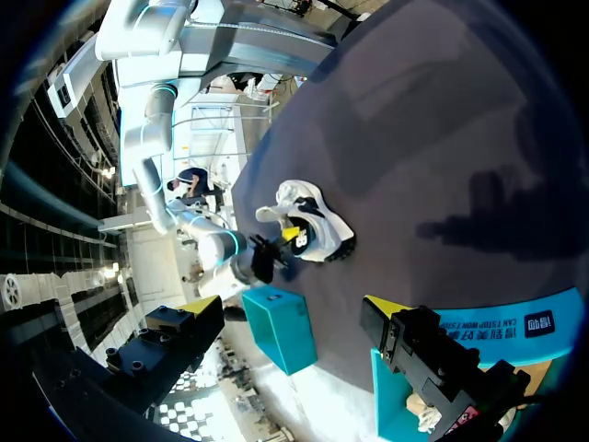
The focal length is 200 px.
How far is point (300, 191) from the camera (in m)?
0.517
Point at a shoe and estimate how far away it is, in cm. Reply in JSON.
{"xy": [308, 226], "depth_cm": 44.0}
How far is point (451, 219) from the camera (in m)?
0.234
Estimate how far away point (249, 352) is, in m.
4.981
